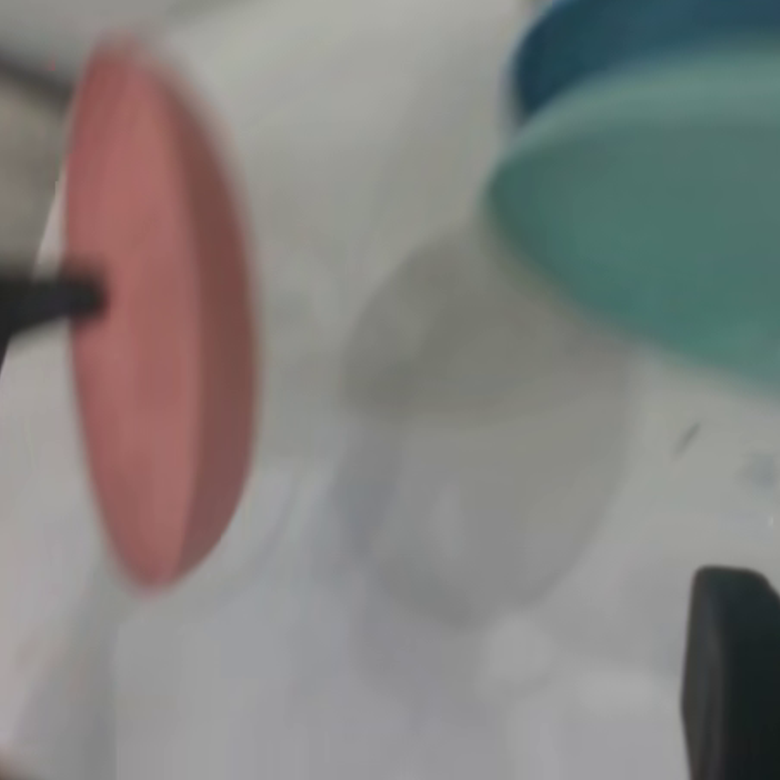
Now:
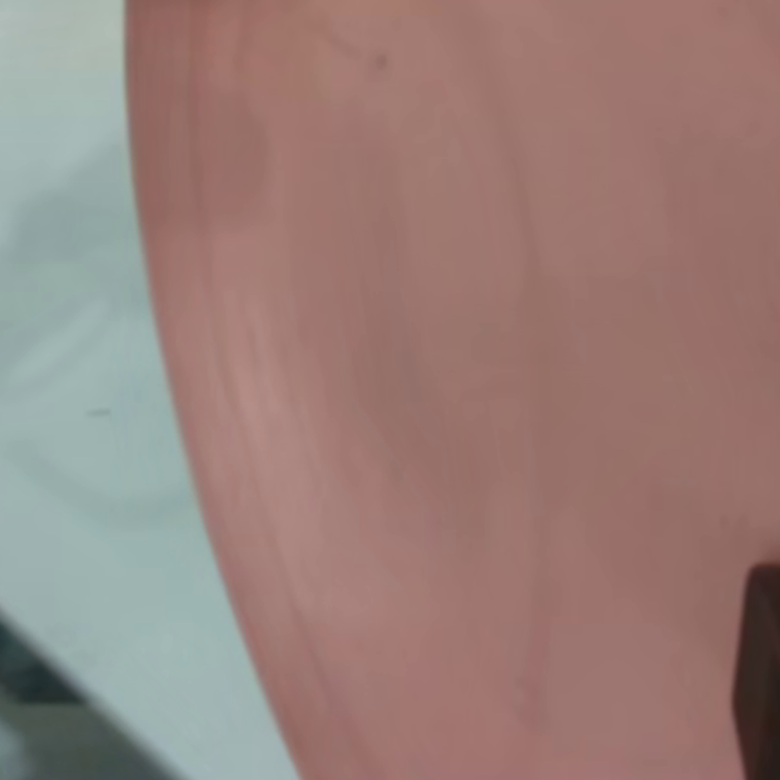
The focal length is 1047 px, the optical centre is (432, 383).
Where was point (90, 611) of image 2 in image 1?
out of view
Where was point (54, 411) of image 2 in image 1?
[249, 712]
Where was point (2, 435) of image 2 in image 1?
[215, 743]
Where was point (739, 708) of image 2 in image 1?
on the gripper
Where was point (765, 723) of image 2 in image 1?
on the gripper
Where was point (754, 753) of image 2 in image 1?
on the gripper
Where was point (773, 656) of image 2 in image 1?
on the gripper
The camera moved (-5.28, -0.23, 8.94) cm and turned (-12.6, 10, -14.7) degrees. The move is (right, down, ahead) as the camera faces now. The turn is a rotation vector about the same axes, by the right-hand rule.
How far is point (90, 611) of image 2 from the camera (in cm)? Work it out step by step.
Same point in image 1: out of view, so can't triangulate
Estimated depth ~ 40.1 cm
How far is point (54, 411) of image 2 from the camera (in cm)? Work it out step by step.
Same point in image 1: (249, 712)
Lens distortion: small
Without the rotation = (249, 712) rotated by (12.6, -10, 14.7) degrees = (14, 403)
Parallax in x = 14 - 54 = -40 px
Pixels from centre = 14 - 432 = -418 px
Depth = (focal length * move right - pixels from centre * move ahead) / parallax = (1047 * (-5.28) - (-418) * 8.94) / (-40) = (-5528.16 - (-3736.92)) / (-40) = -1791.24 / (-40) = 44.8 cm
